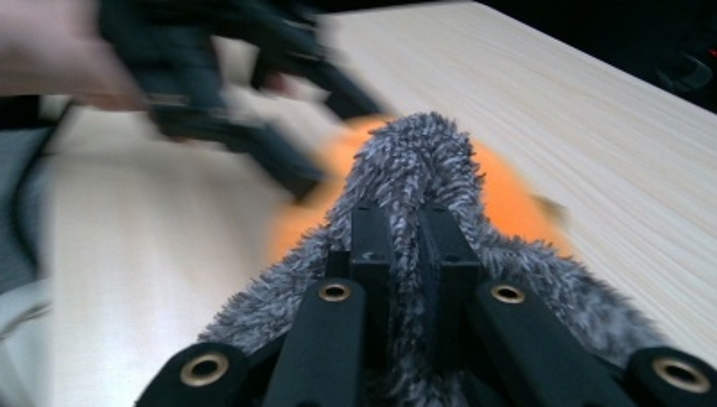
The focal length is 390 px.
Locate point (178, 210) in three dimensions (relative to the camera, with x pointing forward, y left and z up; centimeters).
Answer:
(25.8, 12.0, -0.5)

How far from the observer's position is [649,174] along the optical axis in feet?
1.07

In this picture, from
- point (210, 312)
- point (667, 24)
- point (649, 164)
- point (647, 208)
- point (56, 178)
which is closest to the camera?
point (210, 312)

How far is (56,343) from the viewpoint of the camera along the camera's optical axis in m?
0.19

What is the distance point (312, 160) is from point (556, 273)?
0.09 m

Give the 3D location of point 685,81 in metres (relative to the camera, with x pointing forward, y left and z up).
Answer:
(1.487, -1.259, 0.469)

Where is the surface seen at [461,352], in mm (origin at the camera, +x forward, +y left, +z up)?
(74, -20, -28)

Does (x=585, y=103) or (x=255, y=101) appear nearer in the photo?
(x=255, y=101)

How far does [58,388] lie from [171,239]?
9.2cm

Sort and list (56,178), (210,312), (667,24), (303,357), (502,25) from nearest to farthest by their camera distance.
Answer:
(303,357) → (210,312) → (56,178) → (502,25) → (667,24)

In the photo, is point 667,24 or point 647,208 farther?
point 667,24

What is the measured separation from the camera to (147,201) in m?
0.26

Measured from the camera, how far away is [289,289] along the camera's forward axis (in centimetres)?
8.9

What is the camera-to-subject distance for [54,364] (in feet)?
0.60

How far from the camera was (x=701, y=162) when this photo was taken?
347mm

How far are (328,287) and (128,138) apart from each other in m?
0.31

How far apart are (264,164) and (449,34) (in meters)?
0.46

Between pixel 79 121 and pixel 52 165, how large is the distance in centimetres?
5.9

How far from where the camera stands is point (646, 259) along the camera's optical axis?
257 mm

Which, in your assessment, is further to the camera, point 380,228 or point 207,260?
point 207,260

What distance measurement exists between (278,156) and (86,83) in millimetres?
139

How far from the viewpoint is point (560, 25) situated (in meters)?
1.41

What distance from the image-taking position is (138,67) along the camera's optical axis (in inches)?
5.35
